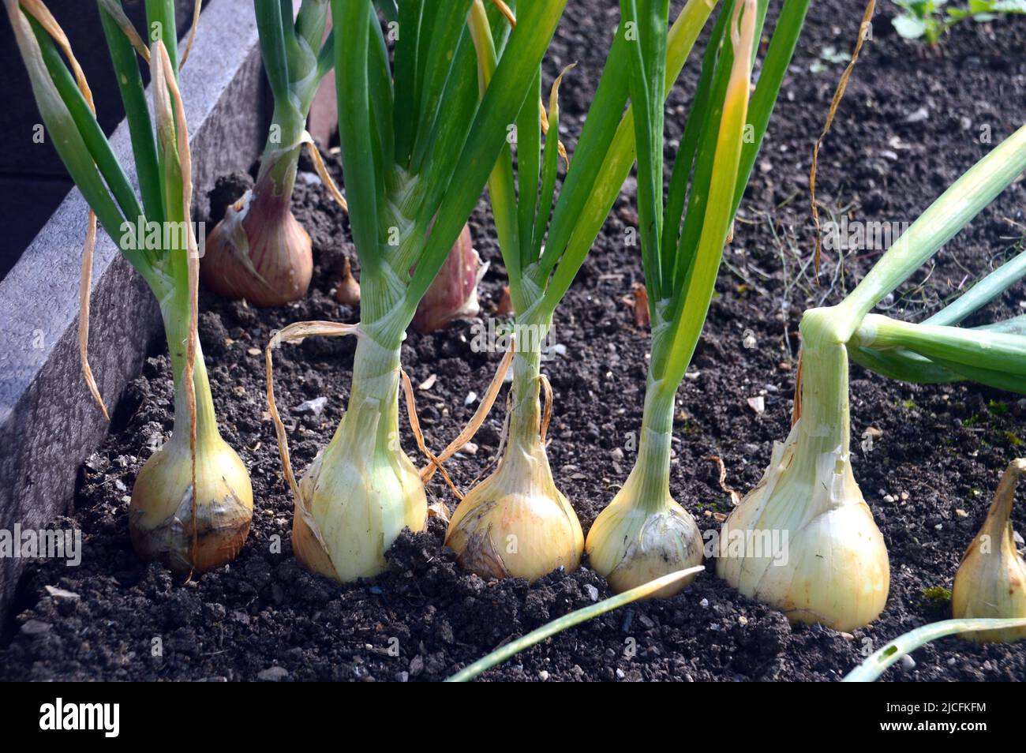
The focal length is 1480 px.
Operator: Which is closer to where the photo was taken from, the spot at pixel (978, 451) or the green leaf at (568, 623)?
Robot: I'd say the green leaf at (568, 623).
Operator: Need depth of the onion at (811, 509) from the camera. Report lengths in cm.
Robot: Depth: 70.0 cm.
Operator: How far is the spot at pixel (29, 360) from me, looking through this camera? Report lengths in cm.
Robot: Around 74.8 cm.
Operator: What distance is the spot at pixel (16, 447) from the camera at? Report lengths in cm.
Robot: I'd say 72.7 cm.
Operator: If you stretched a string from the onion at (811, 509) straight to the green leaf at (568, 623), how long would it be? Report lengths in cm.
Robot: Roughly 13.8 cm.
